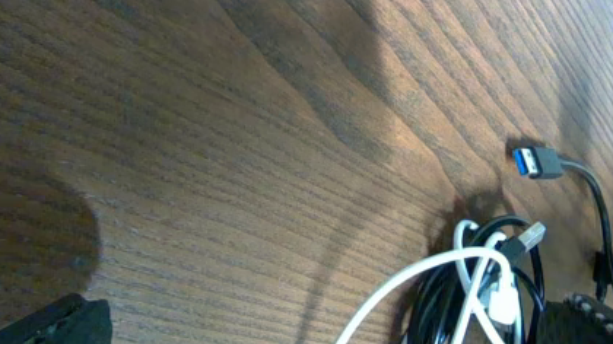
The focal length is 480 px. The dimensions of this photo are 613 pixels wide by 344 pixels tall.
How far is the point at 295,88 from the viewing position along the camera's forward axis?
0.136 metres

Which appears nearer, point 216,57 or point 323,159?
point 216,57

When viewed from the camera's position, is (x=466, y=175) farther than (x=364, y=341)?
Yes

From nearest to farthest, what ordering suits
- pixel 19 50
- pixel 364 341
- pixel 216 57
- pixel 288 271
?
pixel 19 50 < pixel 216 57 < pixel 288 271 < pixel 364 341

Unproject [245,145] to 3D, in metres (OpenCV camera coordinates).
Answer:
(-0.016, -0.007, 0.128)

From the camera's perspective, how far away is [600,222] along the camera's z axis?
0.984 ft

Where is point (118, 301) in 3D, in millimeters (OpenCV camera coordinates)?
(-44, 30, 115)

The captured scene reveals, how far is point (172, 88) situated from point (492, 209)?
0.157 meters

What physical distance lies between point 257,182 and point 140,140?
34 millimetres

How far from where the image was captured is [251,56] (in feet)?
0.411

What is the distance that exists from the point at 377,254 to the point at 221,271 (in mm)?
61

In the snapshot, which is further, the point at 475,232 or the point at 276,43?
the point at 475,232

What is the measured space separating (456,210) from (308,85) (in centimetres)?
9.3

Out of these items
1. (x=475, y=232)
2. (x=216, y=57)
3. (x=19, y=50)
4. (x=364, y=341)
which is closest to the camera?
(x=19, y=50)

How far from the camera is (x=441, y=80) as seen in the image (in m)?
0.176

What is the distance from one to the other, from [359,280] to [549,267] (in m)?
0.153

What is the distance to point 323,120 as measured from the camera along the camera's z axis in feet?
0.471

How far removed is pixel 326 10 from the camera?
13.8 centimetres

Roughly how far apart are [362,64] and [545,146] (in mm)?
138

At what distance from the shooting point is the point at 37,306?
0.341ft

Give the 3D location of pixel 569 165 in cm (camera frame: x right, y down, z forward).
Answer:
(14.5, -0.4, 25.2)

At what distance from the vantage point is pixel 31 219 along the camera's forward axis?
0.329 feet

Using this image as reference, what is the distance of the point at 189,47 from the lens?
0.376ft
